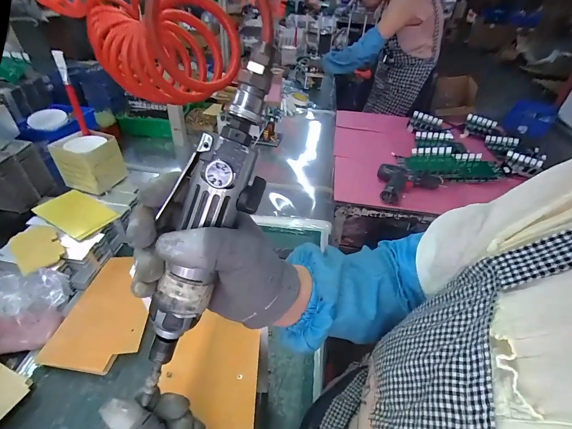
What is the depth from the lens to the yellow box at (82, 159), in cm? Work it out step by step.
Edges: (75, 132), (102, 194)
Actual span across the line of sight ≈ 17.0 cm
Span in pixels = √((102 − 75)² + (194 − 132)²) = 68 px
Focal length ≈ 300 px
Distance = focal length × actual span / span in pixels = 300 × 17.0 / 68 = 75.0 cm
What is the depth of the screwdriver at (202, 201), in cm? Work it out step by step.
Edges: (267, 44), (144, 404)
Actual span across the line of sight ≈ 27.5 cm
Span in pixels = √((267 − 144)² + (404 − 44)²) = 380 px
Distance = focal length × actual span / span in pixels = 300 × 27.5 / 380 = 21.7 cm
